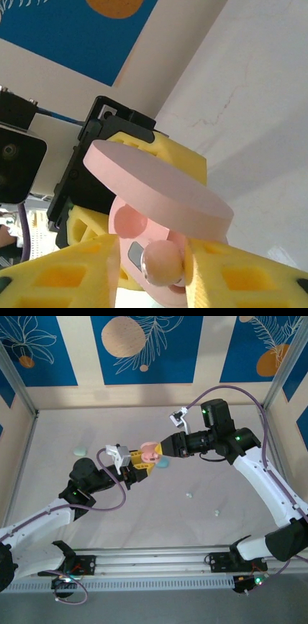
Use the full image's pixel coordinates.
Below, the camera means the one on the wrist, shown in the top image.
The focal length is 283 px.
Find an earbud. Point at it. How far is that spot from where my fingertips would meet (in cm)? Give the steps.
Where the fingertips would meet: at (152, 247), depth ~ 9.4 cm
Earbud: at (164, 265), depth ~ 9.0 cm
Ahead = object depth - fingertip depth = 9.0 - 9.4 = -0.4 cm
Right of the fingertips ~ 0.4 cm
Down from the fingertips ~ 0.4 cm
Distance = sqrt(ahead**2 + right**2 + down**2) = sqrt((-0.4)**2 + 0.4**2 + 0.4**2) = 0.7 cm
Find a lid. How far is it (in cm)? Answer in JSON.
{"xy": [158, 182], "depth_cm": 8.7}
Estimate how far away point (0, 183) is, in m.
0.148
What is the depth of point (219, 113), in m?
0.569
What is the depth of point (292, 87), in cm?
45.2
